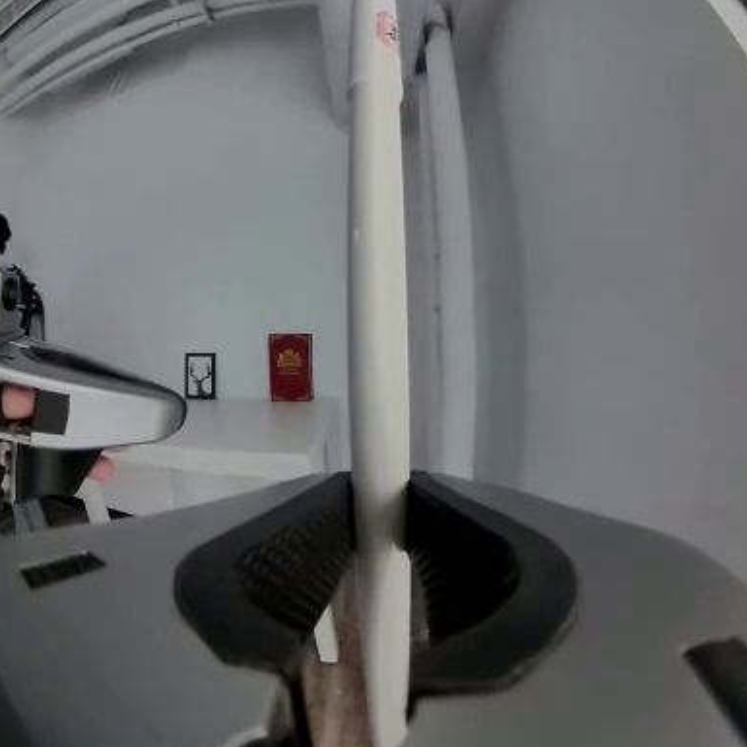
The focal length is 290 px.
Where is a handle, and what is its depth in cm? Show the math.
Pixel: (377, 229)
Edges: (349, 359), (407, 357)
Apparent size = sqrt((407 - 349)**2 + (359 - 357)**2) = 58 px
Physical size ~ 1.9 cm
Depth = focal length * physical size / apparent size = 290 * 1.9 / 58 = 9.5 cm
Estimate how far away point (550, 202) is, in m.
0.59
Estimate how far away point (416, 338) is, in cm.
120.9
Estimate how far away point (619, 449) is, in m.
0.40
